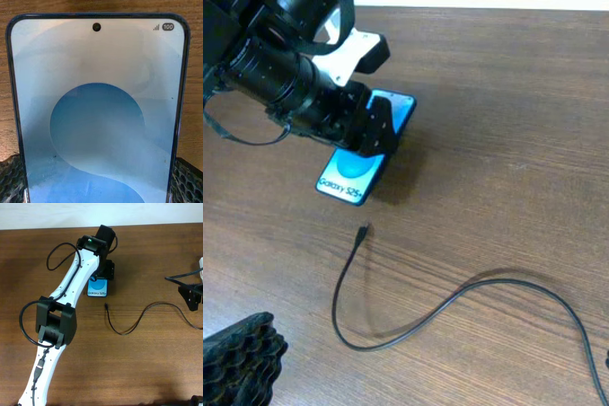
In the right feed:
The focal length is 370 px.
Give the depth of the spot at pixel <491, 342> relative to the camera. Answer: Approx. 35.8 centimetres
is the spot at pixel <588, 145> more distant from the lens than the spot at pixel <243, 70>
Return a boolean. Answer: True
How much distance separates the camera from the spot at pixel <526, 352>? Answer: Approx. 34.2 centimetres
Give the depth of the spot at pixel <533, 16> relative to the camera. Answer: Approx. 50.0 centimetres
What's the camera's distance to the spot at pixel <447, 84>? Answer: Approx. 51.0 centimetres
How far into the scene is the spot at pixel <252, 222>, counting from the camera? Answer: Approx. 53.9 centimetres
